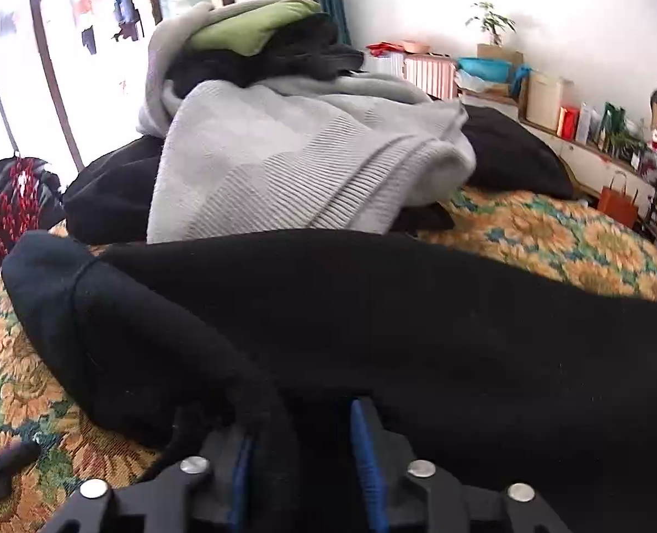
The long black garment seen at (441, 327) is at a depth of 0.132m.
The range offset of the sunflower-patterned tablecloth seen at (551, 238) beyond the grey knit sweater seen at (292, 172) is 0.066m.
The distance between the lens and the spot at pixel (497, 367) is 0.120m.
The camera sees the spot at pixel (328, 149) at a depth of 0.199m.
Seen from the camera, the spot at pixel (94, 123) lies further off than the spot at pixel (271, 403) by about 1.697m.
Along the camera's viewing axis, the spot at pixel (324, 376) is 0.122m out.
